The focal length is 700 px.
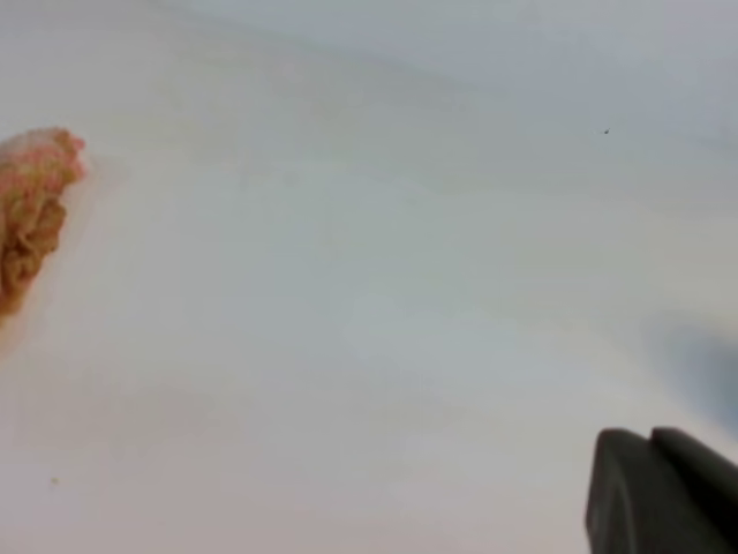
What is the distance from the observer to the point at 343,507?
0.829 ft

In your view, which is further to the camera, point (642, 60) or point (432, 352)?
point (642, 60)

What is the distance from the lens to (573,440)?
29.2cm

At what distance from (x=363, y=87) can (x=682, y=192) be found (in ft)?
0.719

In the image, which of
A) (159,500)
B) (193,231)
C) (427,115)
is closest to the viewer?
(159,500)

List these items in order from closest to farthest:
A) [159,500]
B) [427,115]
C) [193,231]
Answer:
[159,500]
[193,231]
[427,115]

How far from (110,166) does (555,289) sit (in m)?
0.236

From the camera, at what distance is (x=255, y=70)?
0.460 meters

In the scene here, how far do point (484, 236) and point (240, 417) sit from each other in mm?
179

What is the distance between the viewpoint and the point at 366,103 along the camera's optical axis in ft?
1.506

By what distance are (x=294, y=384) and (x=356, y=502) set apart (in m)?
0.054

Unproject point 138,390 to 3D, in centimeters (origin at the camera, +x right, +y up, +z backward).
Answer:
(-8.3, -3.5, -26.8)

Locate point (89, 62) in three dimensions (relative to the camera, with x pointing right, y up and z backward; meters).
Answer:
(-0.161, 0.141, -0.426)

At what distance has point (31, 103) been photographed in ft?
1.266

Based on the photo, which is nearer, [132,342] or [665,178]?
[132,342]

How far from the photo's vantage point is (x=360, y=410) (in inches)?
11.01

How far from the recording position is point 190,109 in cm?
41.2

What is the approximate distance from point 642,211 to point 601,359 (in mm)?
143

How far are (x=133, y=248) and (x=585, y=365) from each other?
214mm

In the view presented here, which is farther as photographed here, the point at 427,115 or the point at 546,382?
the point at 427,115

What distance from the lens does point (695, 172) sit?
48.1 centimetres

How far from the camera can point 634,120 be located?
511 millimetres

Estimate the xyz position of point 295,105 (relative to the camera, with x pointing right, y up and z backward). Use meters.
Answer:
(-0.038, 0.120, -0.439)
